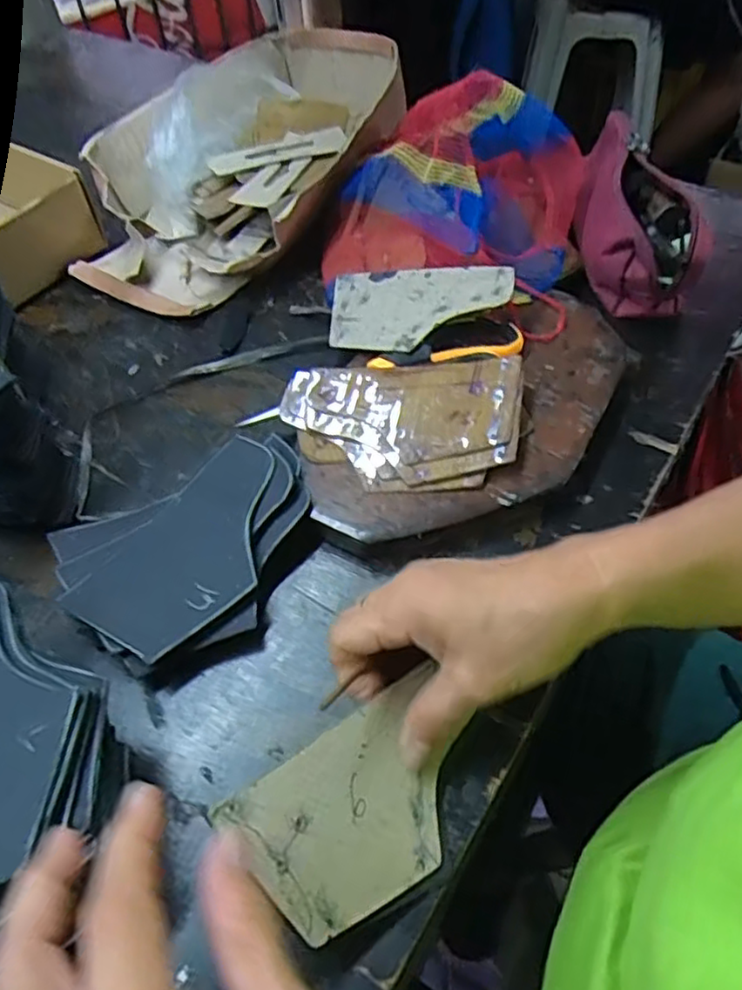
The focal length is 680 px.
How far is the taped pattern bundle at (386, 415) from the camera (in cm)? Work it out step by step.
Edges: (279, 417), (521, 401)
Real size ≈ 15.5 cm
Size in pixels = √((521 − 279)² + (417 − 401)²) = 243 px
Depth = focal length × real size ÷ size in pixels = 680 × 15.5 ÷ 243 = 43.4 cm
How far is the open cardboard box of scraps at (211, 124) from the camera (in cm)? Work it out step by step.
Edges: (76, 280), (392, 44)
Real size ≈ 37.4 cm
Size in pixels = √((392 − 76)² + (280 − 44)²) = 394 px
Depth = focal length × real size ÷ size in pixels = 680 × 37.4 ÷ 394 = 64.5 cm
